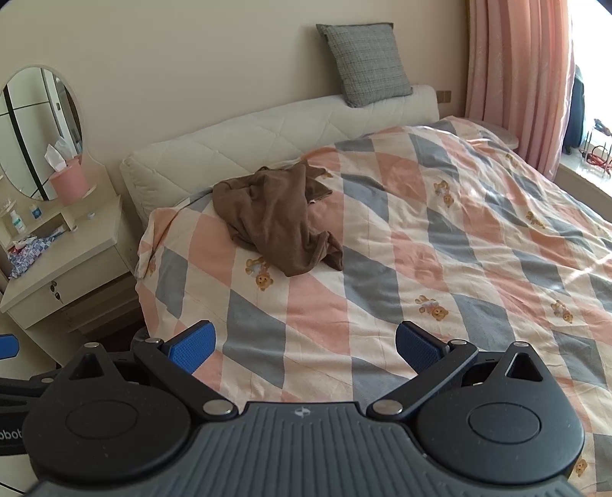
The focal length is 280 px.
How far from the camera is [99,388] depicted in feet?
0.18

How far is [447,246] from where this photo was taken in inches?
27.24

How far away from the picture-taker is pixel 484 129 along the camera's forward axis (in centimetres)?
103.3

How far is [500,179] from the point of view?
817 mm

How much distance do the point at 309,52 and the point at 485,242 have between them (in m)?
1.02

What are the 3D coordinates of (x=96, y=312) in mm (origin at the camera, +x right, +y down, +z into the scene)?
(-981, 248, 1076)

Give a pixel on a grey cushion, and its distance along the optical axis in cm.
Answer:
(365, 63), 98.0 cm

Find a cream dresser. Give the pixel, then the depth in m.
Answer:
[64,263], 0.669 m

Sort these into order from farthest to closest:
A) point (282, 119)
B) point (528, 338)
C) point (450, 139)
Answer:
point (282, 119) → point (450, 139) → point (528, 338)

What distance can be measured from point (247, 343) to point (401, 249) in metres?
0.42

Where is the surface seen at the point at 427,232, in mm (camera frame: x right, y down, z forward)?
(328, -73, 713)

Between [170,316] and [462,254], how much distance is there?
737mm

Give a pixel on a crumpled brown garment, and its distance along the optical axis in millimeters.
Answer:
(277,224), 597 millimeters

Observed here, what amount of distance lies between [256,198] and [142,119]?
25.25 inches

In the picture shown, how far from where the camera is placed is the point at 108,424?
0.04 metres

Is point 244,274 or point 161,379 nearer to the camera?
point 161,379

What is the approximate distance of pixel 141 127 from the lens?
86.8 centimetres

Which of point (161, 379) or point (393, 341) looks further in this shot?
point (393, 341)

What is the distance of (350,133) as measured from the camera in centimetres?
108.2

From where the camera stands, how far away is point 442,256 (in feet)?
2.19
